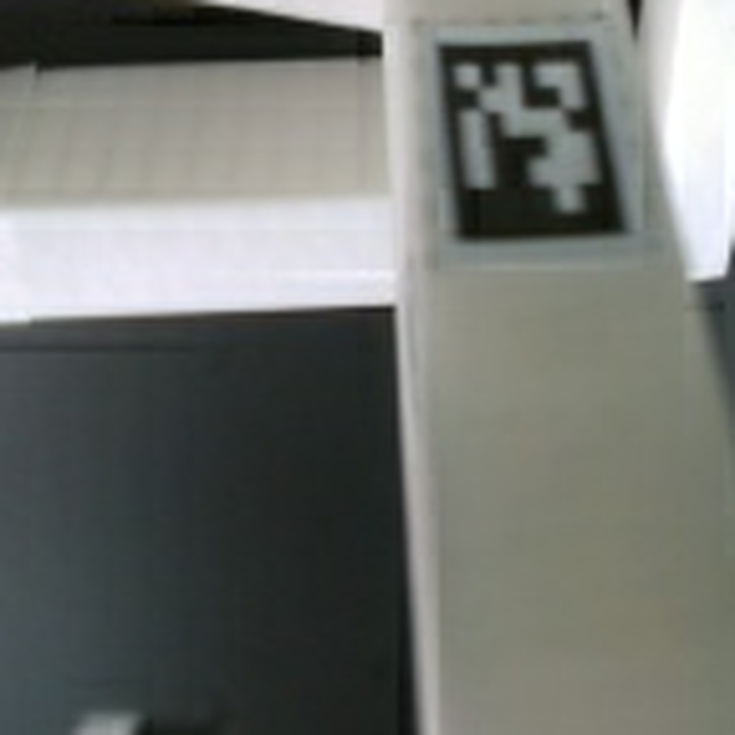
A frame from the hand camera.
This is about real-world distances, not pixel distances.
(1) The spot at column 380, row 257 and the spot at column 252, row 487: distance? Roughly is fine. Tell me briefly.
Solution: Just about 11 centimeters.
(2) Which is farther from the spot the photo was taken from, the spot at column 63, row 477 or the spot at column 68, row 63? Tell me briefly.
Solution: The spot at column 63, row 477 sits farther back.
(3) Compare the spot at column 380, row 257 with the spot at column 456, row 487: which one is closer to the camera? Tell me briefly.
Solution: The spot at column 456, row 487 is nearer.
